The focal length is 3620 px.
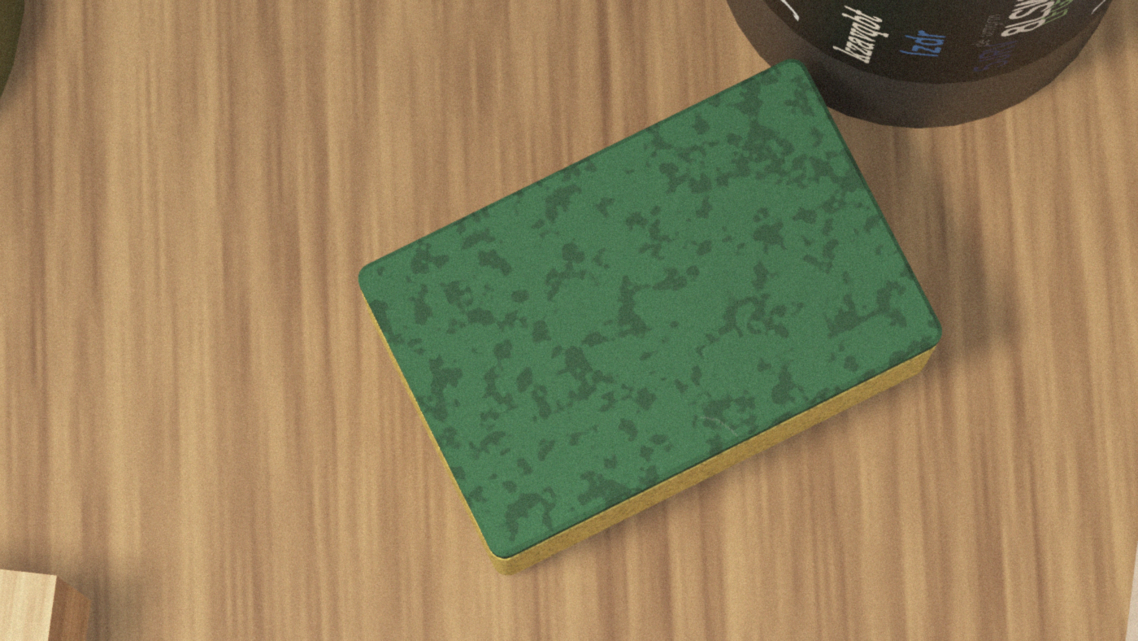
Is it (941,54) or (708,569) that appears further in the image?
(708,569)

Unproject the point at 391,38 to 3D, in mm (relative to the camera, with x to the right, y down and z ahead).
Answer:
(-38, -60, 770)

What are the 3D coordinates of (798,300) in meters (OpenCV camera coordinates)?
(0.046, -0.004, 0.720)

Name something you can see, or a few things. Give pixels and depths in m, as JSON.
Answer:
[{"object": "sponge", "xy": [650, 316], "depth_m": 0.720}]

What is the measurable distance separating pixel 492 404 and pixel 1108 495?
134 millimetres

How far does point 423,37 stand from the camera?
2.527 ft

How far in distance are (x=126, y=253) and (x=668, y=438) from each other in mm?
128

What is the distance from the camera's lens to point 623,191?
72.4 cm

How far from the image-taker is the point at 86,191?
0.765 meters

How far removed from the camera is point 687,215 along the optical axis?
723 millimetres

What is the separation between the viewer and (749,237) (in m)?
0.722

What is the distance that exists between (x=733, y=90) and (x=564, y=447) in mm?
80

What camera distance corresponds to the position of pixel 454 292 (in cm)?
72.1

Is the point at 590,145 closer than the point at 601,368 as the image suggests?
No

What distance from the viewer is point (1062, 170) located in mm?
765

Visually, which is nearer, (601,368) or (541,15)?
(601,368)

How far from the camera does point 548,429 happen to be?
0.716 metres

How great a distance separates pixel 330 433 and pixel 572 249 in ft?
0.234
